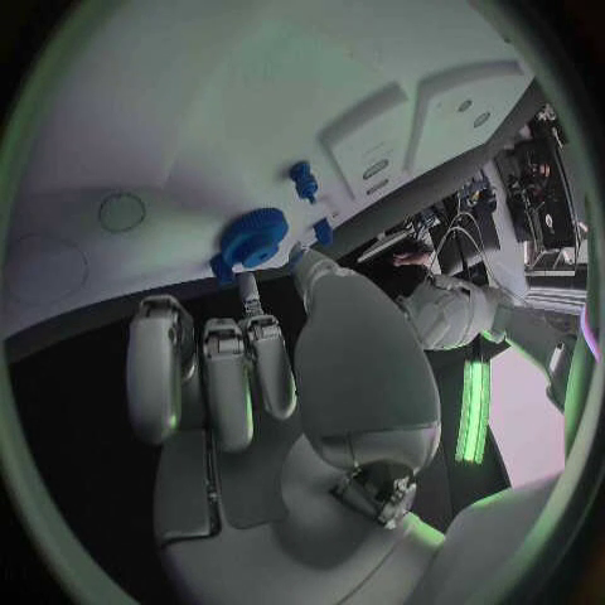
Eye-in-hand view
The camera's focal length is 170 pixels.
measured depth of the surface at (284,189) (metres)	0.111
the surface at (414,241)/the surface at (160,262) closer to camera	surface at (160,262)
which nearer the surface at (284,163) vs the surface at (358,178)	surface at (284,163)
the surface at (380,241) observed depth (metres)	1.419
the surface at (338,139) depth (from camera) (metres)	0.077
